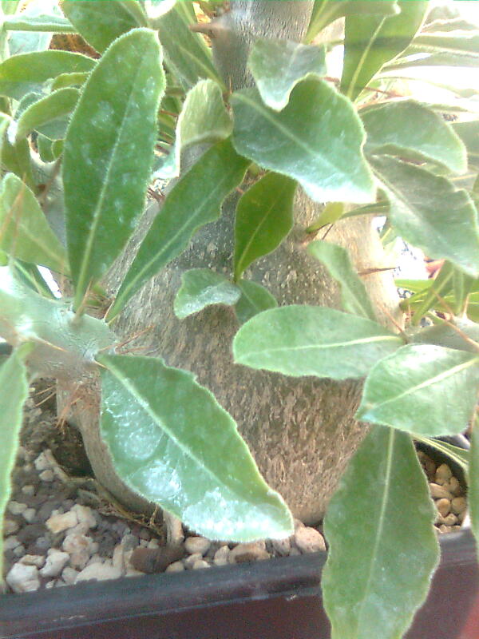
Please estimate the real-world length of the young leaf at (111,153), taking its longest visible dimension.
close to 6.1 cm
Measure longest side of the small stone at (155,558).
1.4 cm or so.
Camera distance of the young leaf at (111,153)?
Depth: 15.3 cm.
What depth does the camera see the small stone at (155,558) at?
Approximately 18.5 cm.
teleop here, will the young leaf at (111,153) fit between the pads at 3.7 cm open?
yes
